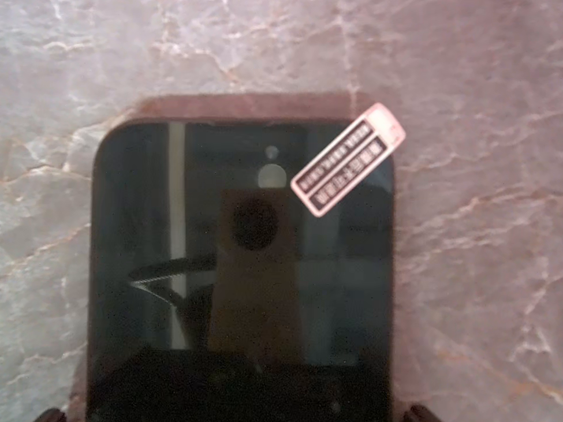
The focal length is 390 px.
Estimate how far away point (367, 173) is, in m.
0.090
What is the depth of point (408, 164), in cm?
10.0
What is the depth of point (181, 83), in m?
0.104
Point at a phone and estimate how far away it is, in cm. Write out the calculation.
Location: (240, 417)
Opposite edges: (88, 343), (390, 346)
Apparent span = sqrt((390 - 88)^2 + (346 - 343)^2) = 302 px
Physical span ≈ 7.1 cm
Distance = focal length * physical span / apparent span = 390 * 7.1 / 302 = 9.2 cm
